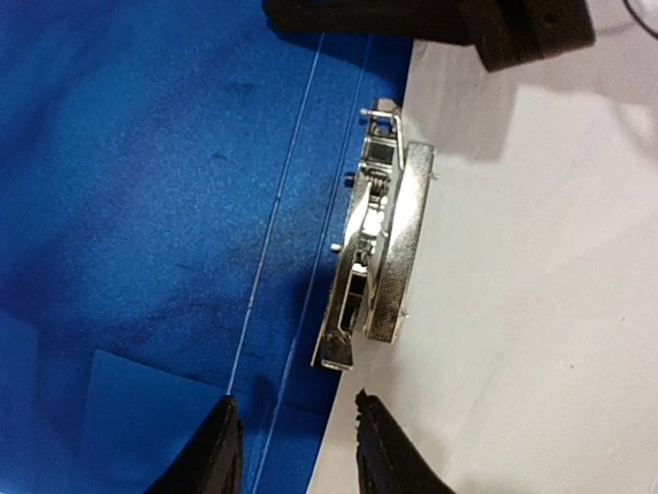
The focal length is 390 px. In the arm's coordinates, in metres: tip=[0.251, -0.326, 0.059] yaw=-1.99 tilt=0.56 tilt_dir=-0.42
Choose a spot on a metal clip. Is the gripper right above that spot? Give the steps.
Metal clip: at (376, 251)
Going straight down, the gripper lands at: (299, 374)
Gap right in the image ~ 0.026 m
Gap up in the image ~ 0.043 m
Image right, in the arm's axes = (cos(yaw), sin(yaw)) = (cos(-1.99), sin(-1.99)) = (-0.407, -0.913)
Image up, in the arm's axes = (-sin(yaw), cos(yaw)) = (0.913, -0.407)
Move = gap right * image right + gap up * image up = 0.026 * (-0.407, -0.913) + 0.043 * (0.913, -0.407) = (0.029, -0.041) m
New position = tip + move = (0.251, -0.326) + (0.029, -0.041) = (0.280, -0.367) m
Distance to move = sqrt(0.029**2 + (-0.041)**2) = 0.050 m
Lined up (within 0.02 m)? 0.050 >= 0.02, so no
